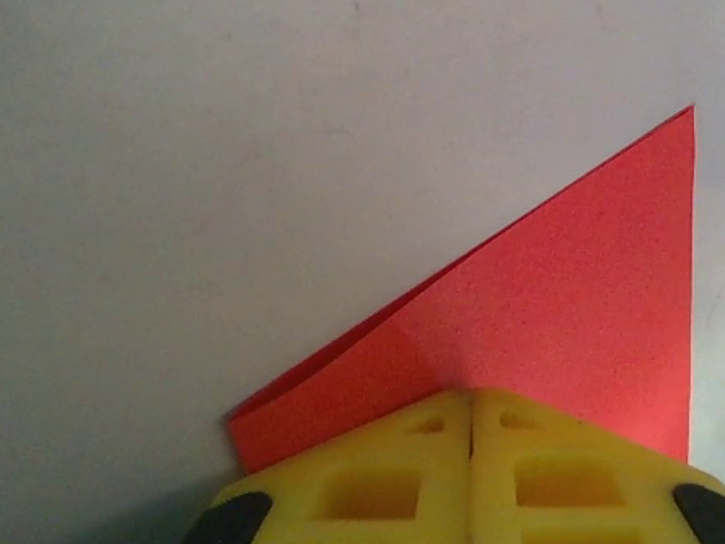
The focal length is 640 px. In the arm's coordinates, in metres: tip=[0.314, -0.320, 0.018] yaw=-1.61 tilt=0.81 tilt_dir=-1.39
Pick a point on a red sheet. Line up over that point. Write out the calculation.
Red sheet: at (590, 300)
Where the gripper would land: (460, 415)
Gap right in the image: about 0.032 m
Gap up in the image: about 0.006 m
Image right, in the arm's axes = (cos(yaw), sin(yaw)) = (cos(-1.61), sin(-1.61)) = (-0.039, -0.999)
Image up, in the arm's axes = (-sin(yaw), cos(yaw)) = (0.999, -0.039)
Move = gap right * image right + gap up * image up = 0.032 * (-0.039, -0.999) + 0.006 * (0.999, -0.039) = (0.005, -0.032) m
Target = tip + move = (0.314, -0.320) + (0.005, -0.032) = (0.319, -0.352) m
Distance to move = sqrt(0.005^2 + (-0.032)^2) = 0.032 m
Already lined up (within 0.02 m)? 0.032 >= 0.02, so no
